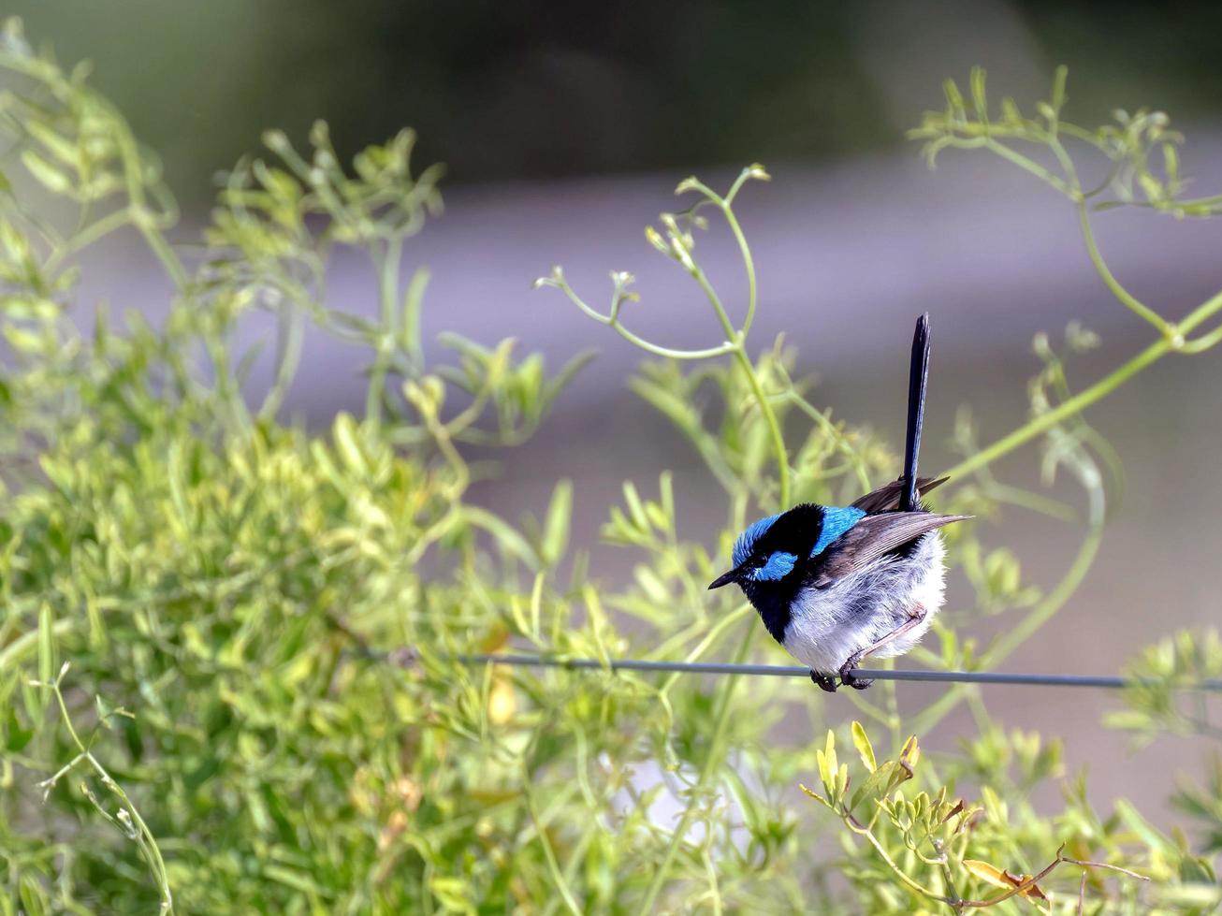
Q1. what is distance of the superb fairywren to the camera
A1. 0.65 metres

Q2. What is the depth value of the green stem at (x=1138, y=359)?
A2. 0.62 metres

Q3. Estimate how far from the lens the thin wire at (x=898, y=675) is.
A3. 0.56 metres

